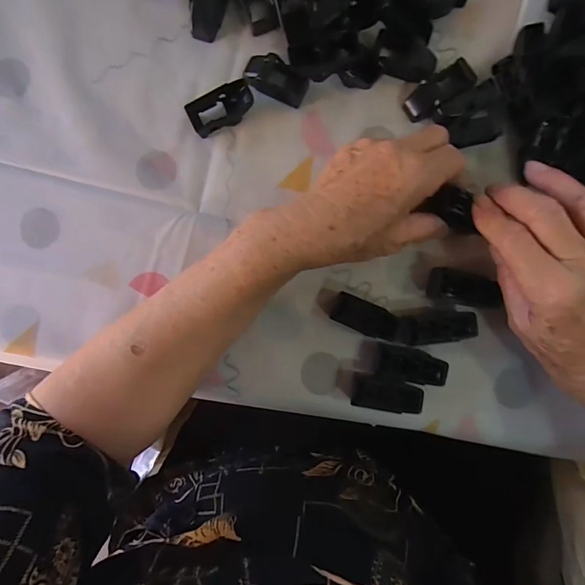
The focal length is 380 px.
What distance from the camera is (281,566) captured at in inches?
9.41

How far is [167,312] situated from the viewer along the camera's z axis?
0.24 meters

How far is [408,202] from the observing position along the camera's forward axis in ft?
0.77

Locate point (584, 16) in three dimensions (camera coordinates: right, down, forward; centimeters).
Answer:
(20.2, -19.1, 26.3)

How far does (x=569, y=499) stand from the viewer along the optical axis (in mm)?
334

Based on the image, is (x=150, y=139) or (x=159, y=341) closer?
(x=159, y=341)

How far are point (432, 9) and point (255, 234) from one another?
22.6 cm

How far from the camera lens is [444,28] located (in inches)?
11.69

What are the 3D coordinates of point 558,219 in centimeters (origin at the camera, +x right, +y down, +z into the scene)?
(15.7, -4.3, 22.5)

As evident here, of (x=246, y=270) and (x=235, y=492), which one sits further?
(x=235, y=492)

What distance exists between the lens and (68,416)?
0.23m

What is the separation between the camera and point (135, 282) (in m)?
0.30

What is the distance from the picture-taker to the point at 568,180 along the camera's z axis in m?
0.24

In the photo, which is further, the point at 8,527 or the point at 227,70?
the point at 227,70

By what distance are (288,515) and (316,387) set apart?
99 millimetres

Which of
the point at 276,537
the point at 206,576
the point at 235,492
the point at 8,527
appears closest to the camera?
the point at 8,527

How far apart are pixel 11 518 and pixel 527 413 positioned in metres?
0.33

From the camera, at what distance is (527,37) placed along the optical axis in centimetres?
26.8

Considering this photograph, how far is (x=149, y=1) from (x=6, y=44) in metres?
0.12

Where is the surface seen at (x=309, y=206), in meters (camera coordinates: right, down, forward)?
(0.011, -0.053, 0.235)

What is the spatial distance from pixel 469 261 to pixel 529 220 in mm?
55

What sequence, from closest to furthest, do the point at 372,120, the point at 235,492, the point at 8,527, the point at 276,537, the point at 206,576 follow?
the point at 8,527 → the point at 206,576 → the point at 276,537 → the point at 372,120 → the point at 235,492

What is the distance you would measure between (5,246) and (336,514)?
0.33 meters
